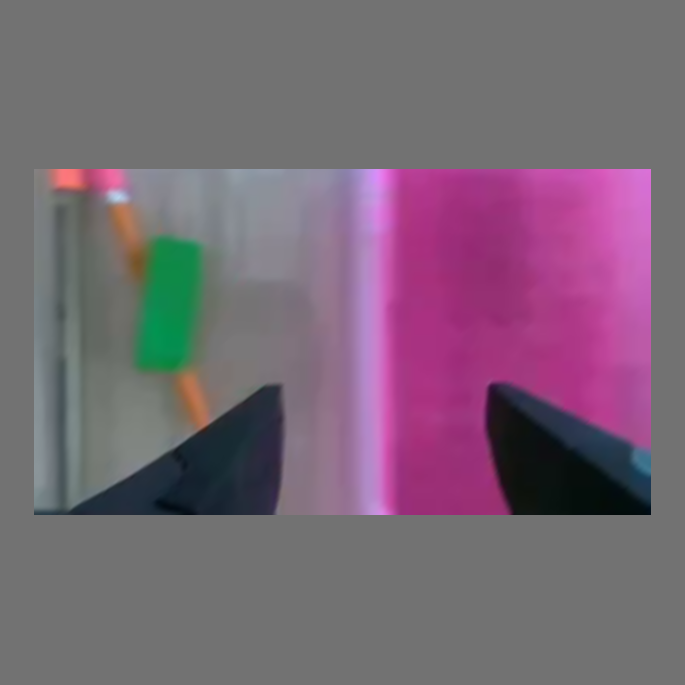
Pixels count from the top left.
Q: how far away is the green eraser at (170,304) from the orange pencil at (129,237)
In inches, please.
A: Somewhere around 1.3 in.
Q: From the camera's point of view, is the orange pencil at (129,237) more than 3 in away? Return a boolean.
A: true
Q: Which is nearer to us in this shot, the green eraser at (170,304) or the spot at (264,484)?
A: The closer one is the spot at (264,484).
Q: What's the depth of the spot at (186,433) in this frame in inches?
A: It's roughly 8.1 in from the lens.
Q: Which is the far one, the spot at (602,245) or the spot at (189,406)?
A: The spot at (602,245) is the farther one.
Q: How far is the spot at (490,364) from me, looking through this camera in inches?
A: Approximately 9.0 in.
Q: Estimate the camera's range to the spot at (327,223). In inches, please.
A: Around 8.4 in.
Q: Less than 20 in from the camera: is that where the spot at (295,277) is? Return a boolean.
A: true
